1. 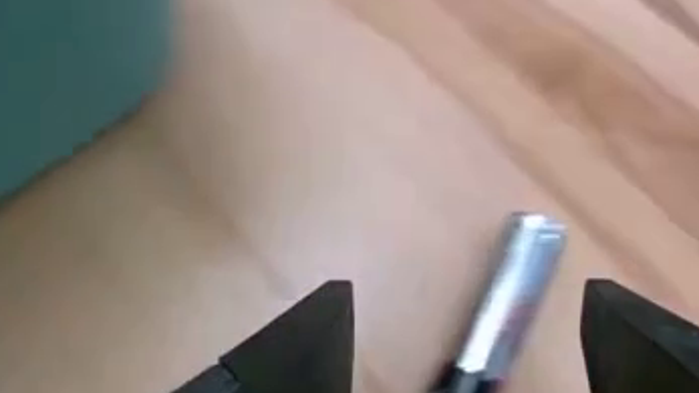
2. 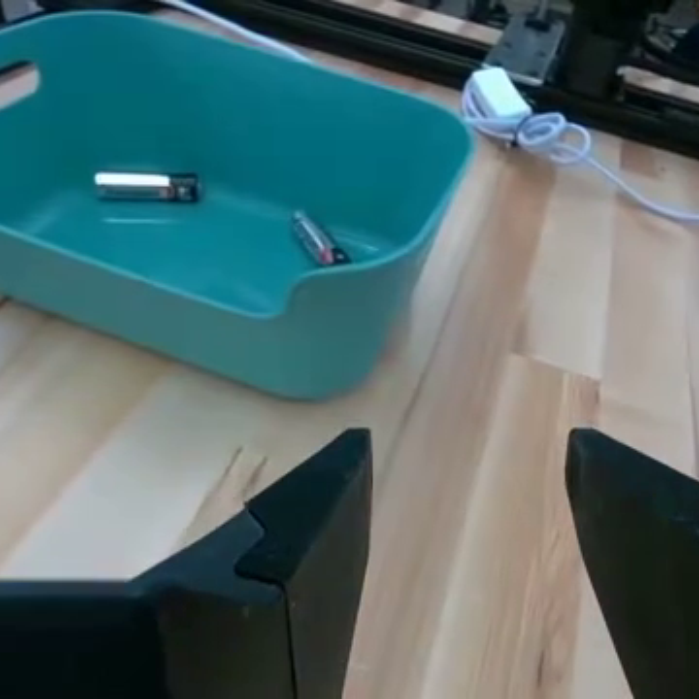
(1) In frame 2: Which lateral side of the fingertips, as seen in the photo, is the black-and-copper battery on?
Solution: left
